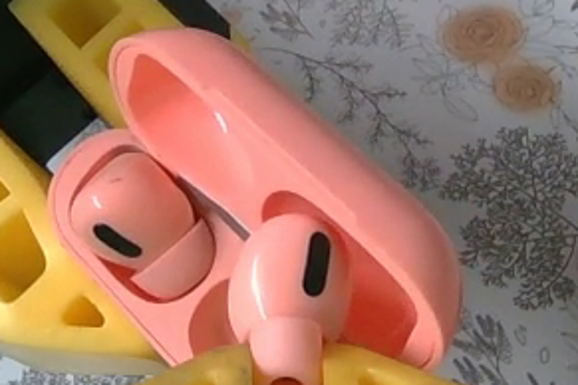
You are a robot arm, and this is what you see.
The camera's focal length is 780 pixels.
1. If the photo were flipped vertically, which side would the pink earbud at [138, 219] be on, right or left?
Left
2. If the pink earbud at [138, 219] swapped spots with whatever lies at the centre of the frame, would the centre item head left or right?
Left
